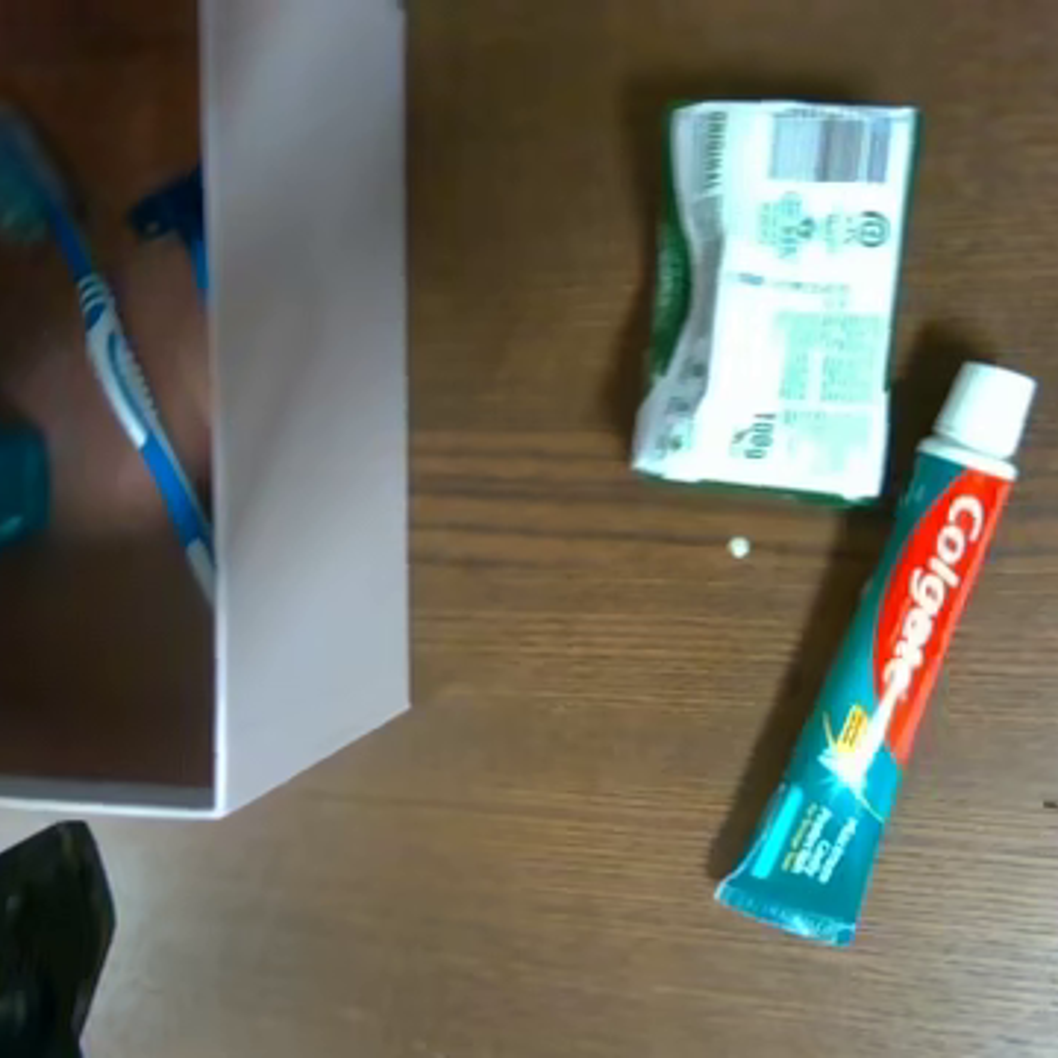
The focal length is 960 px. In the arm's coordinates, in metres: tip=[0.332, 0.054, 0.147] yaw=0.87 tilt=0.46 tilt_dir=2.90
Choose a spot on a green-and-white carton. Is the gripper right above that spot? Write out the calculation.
Green-and-white carton: pixel (774, 289)
Where the gripper would land: (695, 648)
Gap right in the image ≈ 0.019 m
Gap up in the image ≈ 0.084 m
Image right, in the arm's axes = (cos(yaw), sin(yaw)) = (cos(0.87), sin(0.87)) = (0.645, 0.764)
Image up, in the arm's axes = (-sin(yaw), cos(yaw)) = (-0.764, 0.645)
Move = gap right × image right + gap up × image up = 0.019 × (0.645, 0.764) + 0.084 × (-0.764, 0.645) = (-0.052, 0.069) m
New position = tip + move = (0.332, 0.054) + (-0.052, 0.069) = (0.280, 0.123) m
Length of the move = √((-0.052)² + 0.069²) = 0.086 m
Lined up (within 0.02 m)? 0.086 ≥ 0.02, so no
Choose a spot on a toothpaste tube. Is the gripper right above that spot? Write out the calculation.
Toothpaste tube: pixel (883, 695)
Where the gripper would land: (695, 648)
Gap right in the image ≈ 0.045 m
Gap up in the image ≈ -0.007 m
Image right, in the arm's axes = (cos(yaw), sin(yaw)) = (cos(0.87), sin(0.87)) = (0.645, 0.764)
Image up, in the arm's axes = (-sin(yaw), cos(yaw)) = (-0.764, 0.645)
Move = gap right × image right + gap up × image up = 0.045 × (0.645, 0.764) + (-0.007) × (-0.764, 0.645) = (0.034, 0.030) m
New position = tip + move = (0.332, 0.054) + (0.034, 0.030) = (0.366, 0.084) m
Length of the move = √(0.034² + 0.030²) = 0.045 m
Lined up (within 0.02 m)? 0.045 ≥ 0.02, so no
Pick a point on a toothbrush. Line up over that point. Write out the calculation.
Toothbrush: pixel (119, 354)
Where the gripper would land: (695, 648)
Gap right in the image ≈ -0.168 m
Gap up in the image ≈ 0.080 m
Image right, in the arm's axes = (cos(yaw), sin(yaw)) = (cos(0.87), sin(0.87)) = (0.645, 0.764)
Image up, in the arm's axes = (-sin(yaw), cos(yaw)) = (-0.764, 0.645)
Move = gap right × image right + gap up × image up = -0.168 × (0.645, 0.764) + 0.080 × (-0.764, 0.645) = (-0.169, -0.077) m
New position = tip + move = (0.332, 0.054) + (-0.169, -0.077) = (0.163, -0.023) m
Length of the move = √((-0.169)² + (-0.077)²) = 0.186 m
Lined up already (within 0.02 m)? 0.186 ≥ 0.02, so no
